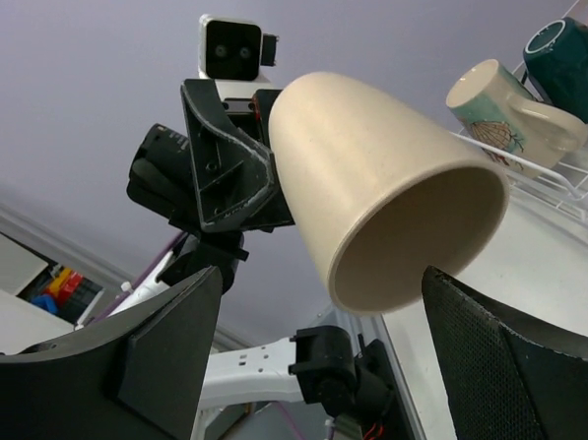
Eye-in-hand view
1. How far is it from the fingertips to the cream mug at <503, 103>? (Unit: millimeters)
382 mm
